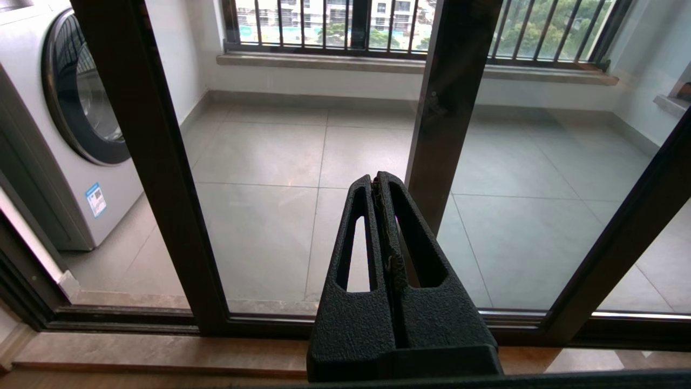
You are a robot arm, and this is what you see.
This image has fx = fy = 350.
- So which is further, the spot at (305, 317) or the spot at (427, 203)?
- the spot at (305, 317)
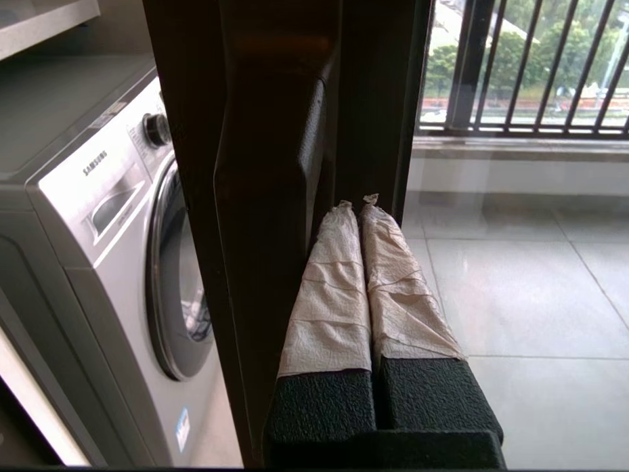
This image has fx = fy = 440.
- So which is further, the spot at (135, 399) or the washer near (106, 216)?
- the spot at (135, 399)
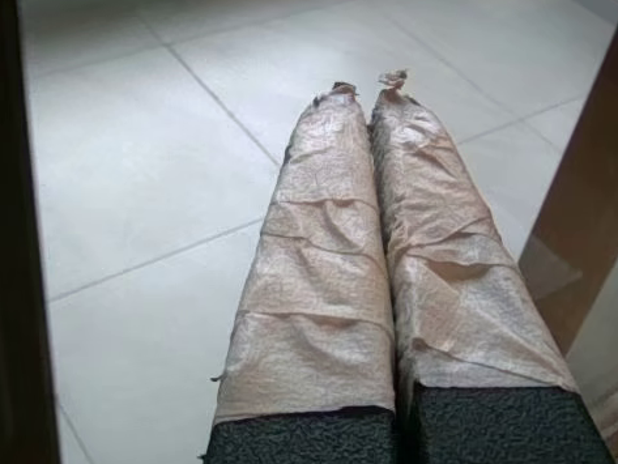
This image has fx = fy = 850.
- So which is further, the spot at (203, 166) or the spot at (81, 426)?
- the spot at (203, 166)
